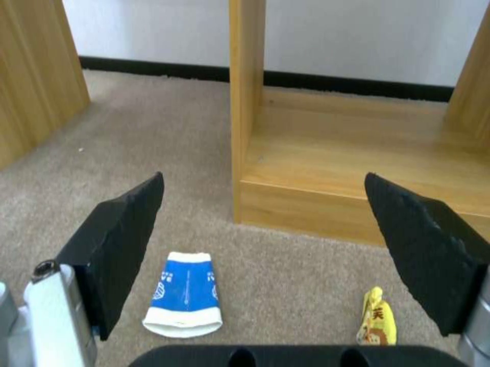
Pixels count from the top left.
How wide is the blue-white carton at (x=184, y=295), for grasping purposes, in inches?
4.3
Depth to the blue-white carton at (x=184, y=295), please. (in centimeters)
42.1
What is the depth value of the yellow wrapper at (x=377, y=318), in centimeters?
39.6
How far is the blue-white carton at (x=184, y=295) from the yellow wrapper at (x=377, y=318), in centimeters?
32.2
